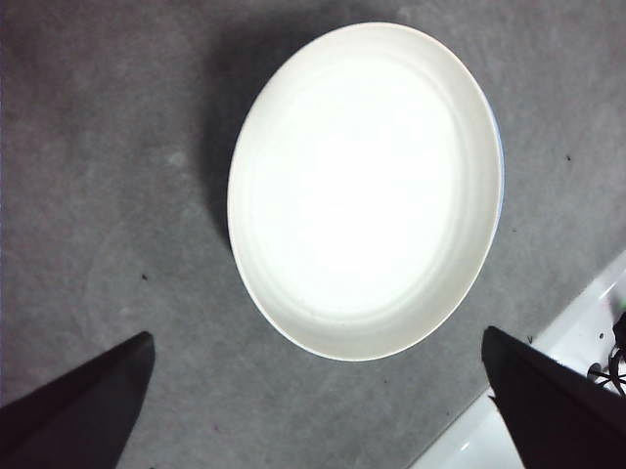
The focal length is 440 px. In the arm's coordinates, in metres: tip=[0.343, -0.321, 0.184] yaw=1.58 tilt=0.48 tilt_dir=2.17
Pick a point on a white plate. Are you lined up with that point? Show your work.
White plate: at (368, 191)
Spot straight below the gripper: (218, 259)
Offset right in the image ≈ 0.098 m
Offset up in the image ≈ 0.041 m
Image right, in the arm's axes = (cos(yaw), sin(yaw)) = (cos(1.58), sin(1.58)) = (-0.009, 1.000)
Image up, in the arm's axes = (-sin(yaw), cos(yaw)) = (-1.000, -0.009)
Move = offset right × image right + offset up × image up = 0.098 × (-0.009, 1.000) + 0.041 × (-1.000, -0.009) = (-0.042, 0.098) m
Goal = tip + move = (0.343, -0.321) + (-0.042, 0.098) = (0.301, -0.223) m
Length of the move = √((-0.042)² + 0.098²) = 0.107 m
Lined up (within 0.02 m)? 0.107 ≥ 0.02, so no
